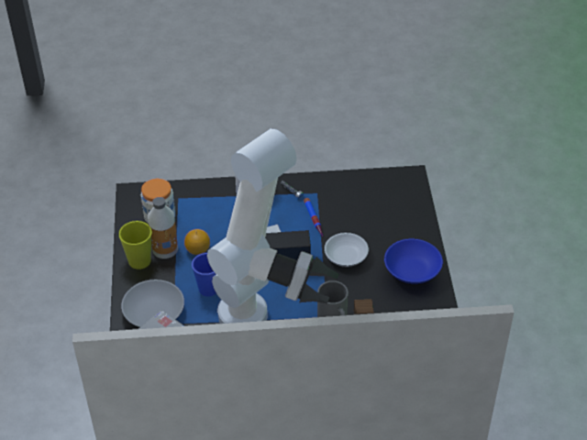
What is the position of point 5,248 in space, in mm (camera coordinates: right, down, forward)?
(-942, 94, 3675)

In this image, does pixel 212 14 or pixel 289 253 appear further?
pixel 212 14

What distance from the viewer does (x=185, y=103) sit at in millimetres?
4176

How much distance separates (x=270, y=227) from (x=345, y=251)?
0.649 ft

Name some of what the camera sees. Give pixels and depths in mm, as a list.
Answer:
- bowl [151, 301]: 2713 mm

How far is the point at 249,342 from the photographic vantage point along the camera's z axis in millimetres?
2188

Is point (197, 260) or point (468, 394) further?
point (197, 260)

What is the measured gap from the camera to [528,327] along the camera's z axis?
11.258 feet

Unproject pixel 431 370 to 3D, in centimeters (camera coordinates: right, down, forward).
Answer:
(28.2, 30.9, 230.3)

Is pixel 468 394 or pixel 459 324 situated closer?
pixel 459 324

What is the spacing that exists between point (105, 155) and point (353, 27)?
116.9cm

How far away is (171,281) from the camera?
108.74 inches

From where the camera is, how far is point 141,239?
9.178ft

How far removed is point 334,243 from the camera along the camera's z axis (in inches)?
111.37

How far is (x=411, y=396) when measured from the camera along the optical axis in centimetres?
236.4

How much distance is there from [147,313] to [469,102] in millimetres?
1904

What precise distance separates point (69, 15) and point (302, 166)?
1301 mm

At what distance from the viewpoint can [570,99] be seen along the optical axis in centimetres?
417.3
